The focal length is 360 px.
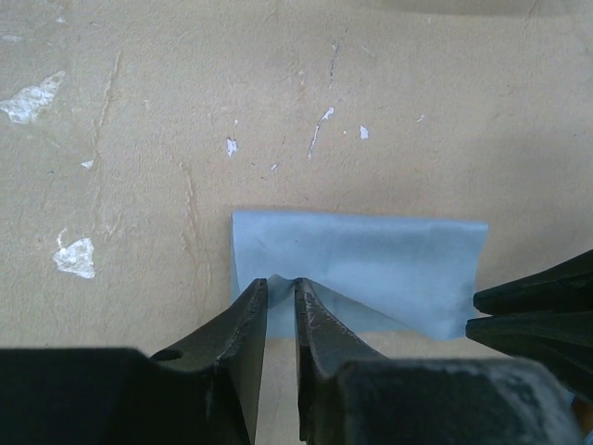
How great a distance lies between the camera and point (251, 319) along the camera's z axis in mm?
97

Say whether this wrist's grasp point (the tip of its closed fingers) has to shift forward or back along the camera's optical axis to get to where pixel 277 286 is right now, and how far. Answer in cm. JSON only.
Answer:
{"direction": "forward", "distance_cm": 2.7}

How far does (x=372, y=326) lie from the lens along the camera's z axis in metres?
0.192

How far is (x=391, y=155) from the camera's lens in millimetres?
199

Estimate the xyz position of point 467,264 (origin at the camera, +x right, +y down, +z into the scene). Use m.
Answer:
(0.095, 0.022, 0.205)

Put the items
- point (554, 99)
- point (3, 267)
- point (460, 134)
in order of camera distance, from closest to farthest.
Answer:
point (3, 267)
point (460, 134)
point (554, 99)

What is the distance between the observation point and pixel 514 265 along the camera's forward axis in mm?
219

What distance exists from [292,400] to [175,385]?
0.504ft

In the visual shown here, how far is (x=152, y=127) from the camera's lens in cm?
16.6

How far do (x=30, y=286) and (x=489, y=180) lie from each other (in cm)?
24.4

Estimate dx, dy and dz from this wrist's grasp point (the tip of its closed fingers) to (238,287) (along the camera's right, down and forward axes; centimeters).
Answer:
(-2.2, 0.5, 2.6)

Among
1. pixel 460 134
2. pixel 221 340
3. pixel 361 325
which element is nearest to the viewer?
pixel 221 340

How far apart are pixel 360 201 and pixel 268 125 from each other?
0.062m

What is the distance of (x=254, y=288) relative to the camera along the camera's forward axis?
0.421 feet

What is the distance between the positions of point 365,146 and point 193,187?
0.093 metres

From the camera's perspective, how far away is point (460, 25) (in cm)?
21.4

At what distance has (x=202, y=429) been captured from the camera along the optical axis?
0.055 m

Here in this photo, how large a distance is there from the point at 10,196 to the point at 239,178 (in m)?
0.097

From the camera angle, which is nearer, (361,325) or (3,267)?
(3,267)

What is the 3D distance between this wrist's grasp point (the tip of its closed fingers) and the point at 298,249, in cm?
3.2

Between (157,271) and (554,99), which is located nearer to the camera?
(157,271)

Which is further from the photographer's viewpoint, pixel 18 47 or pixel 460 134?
pixel 460 134

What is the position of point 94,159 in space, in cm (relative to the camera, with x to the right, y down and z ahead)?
(-9.2, -2.9, 16.0)

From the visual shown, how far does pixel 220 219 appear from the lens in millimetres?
173

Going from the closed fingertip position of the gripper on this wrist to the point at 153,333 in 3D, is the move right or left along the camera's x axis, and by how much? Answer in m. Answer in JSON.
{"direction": "left", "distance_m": 0.059}

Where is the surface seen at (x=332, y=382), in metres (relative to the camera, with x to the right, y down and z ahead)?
(0.003, 0.017, 0.039)

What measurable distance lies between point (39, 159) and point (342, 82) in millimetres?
149
